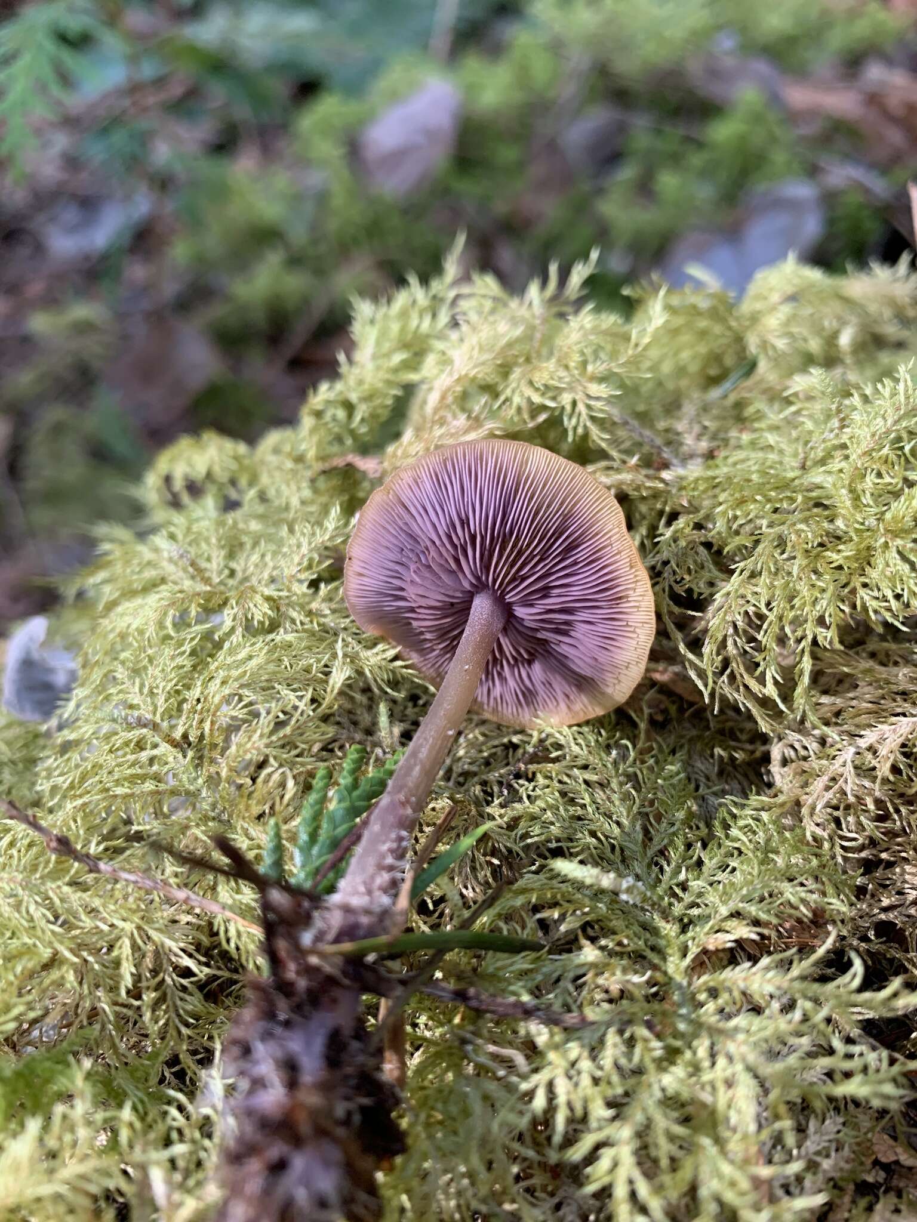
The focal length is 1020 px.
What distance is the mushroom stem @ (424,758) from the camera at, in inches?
~4.1 inches
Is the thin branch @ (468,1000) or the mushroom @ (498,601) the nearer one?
the thin branch
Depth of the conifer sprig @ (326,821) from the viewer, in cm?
~9.5 centimeters
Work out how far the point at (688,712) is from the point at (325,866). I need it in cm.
~4.8 centimeters
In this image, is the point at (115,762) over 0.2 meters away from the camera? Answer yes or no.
no
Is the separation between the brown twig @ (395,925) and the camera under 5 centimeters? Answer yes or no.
no
